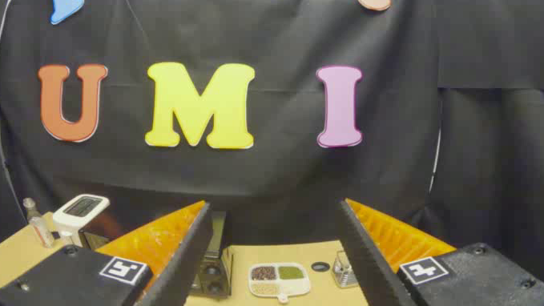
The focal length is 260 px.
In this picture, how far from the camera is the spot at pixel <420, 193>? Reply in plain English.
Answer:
Estimated at 0.965 metres.
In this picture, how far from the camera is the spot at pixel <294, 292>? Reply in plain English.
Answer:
Estimated at 0.572 metres.
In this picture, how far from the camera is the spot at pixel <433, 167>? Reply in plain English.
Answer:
Estimated at 0.947 metres.
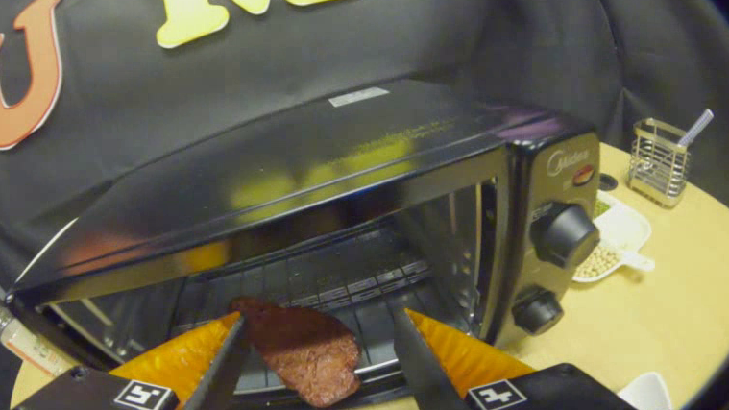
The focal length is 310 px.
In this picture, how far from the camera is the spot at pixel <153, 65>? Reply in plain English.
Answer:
Estimated at 0.347 metres.
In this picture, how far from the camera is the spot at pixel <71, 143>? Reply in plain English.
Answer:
Estimated at 0.329 metres.
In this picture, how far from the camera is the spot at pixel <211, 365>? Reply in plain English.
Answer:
Estimated at 0.091 metres.
